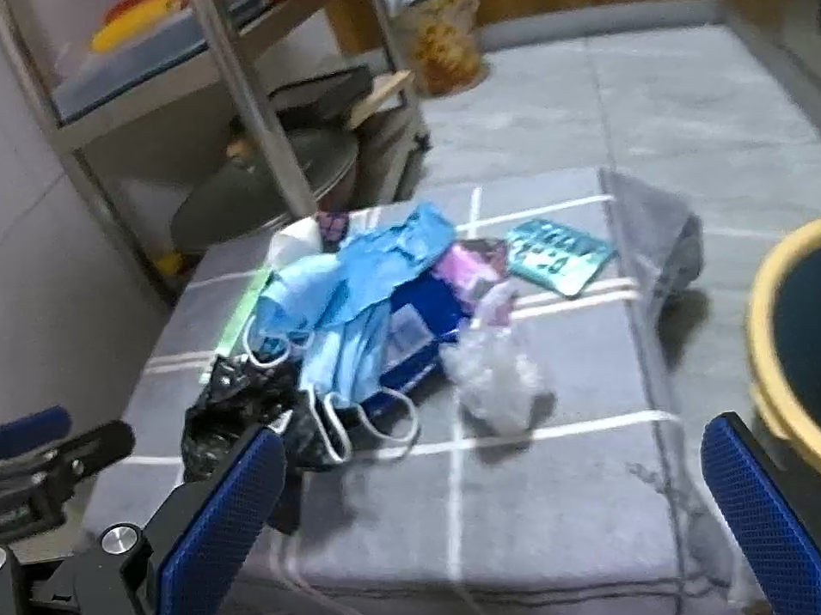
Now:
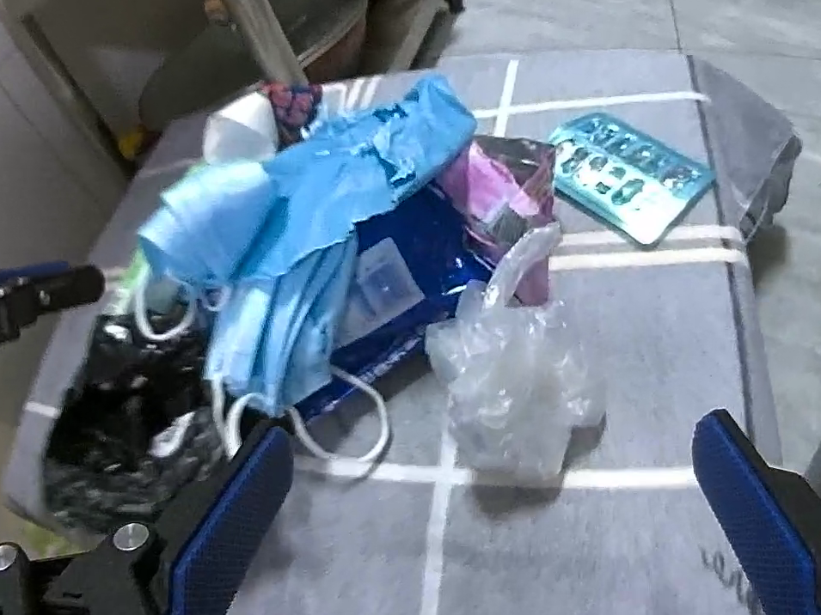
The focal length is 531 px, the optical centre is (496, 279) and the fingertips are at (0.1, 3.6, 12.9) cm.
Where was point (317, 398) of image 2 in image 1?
[372, 402]
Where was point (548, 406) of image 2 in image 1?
[515, 380]
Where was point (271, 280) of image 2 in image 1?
[342, 325]
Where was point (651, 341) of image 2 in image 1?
[581, 350]
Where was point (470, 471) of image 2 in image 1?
[473, 440]
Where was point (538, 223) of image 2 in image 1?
[500, 282]
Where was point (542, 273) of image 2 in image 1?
[505, 313]
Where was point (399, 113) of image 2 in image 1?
[408, 227]
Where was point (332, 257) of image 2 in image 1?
[378, 311]
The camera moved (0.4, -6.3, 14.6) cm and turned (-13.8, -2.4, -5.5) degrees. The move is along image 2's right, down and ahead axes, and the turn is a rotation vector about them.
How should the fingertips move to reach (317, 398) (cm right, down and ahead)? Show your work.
In image 1: (372, 402)
Lens distortion: small
Without the rotation = (372, 402) rotated by (13.8, 2.4, 5.5) degrees = (393, 261)
Shift in y = 261 - 398 = -137 px
Pixels from centre = 261 - 279 = -18 px
Depth = (focal length · move down - pixels from centre · move ahead) / shift = (531 · (-6.3) - (-18) · 14.6) / (-137) = (-3345.3 - (-262.8)) / (-137) = -3082.5 / (-137) = 22.5 cm
Right of the camera ≈ -8.1 cm
Down from the camera ≈ 5.4 cm
Offset = (right, down, depth) - fingertips = (-8.1, 5.4, 22.5) - (0.1, 3.6, 12.9) = (-8.2, 1.8, 9.6) cm
Would the fingertips close on that exact spot? no
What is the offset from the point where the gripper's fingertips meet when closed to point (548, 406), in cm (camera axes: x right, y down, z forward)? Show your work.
In image 1: (515, 380)
Lens distortion: small
Without the rotation = (515, 380) rotated by (13.8, 2.4, 5.5) degrees = (533, 254)
Shift in y = 254 - 406 = -152 px
Pixels from centre = 254 - 279 = -25 px
Depth = (focal length · move down - pixels from centre · move ahead) / shift = (531 · (-6.3) - (-25) · 14.6) / (-152) = (-3345.3 - (-365)) / (-152) = -2980.3 / (-152) = 19.6 cm
Right of the camera = (x - centre x) · depth / focal length = (548 - 496) · 19.6 / 531 = 1.9 cm
Down from the camera = (y - centre y) · depth / focal length = (406 - 279) · 19.6 / 531 = 4.7 cm
Offset = (right, down, depth) - fingertips = (1.9, 4.7, 19.6) - (0.1, 3.6, 12.9) = (1.8, 1.1, 6.7) cm
Would the fingertips close on that exact spot? no
